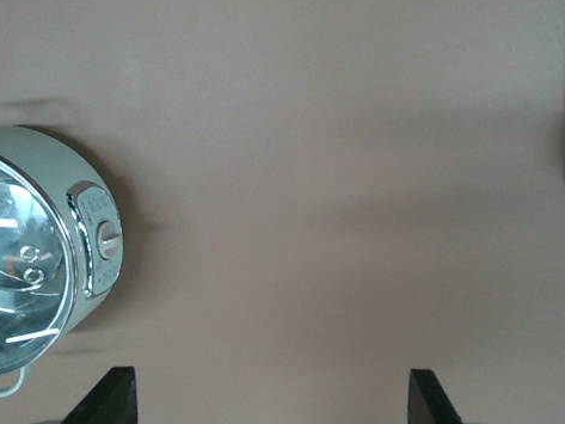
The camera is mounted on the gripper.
When you look at this photo, can you tell me which of the two, the surface at (66, 213) or the surface at (294, 293), is positioned farther away from the camera that took it?
1) the surface at (294, 293) 2) the surface at (66, 213)
1
Give me the range from the camera to the surface at (499, 223).
1) 95.5 centimeters 2) 279.4 centimeters 3) 55.8 centimeters 4) 163.3 centimeters
3
From the camera, how far is the surface at (483, 225)?
1) 34.4 centimeters 2) 56.0 centimeters
2
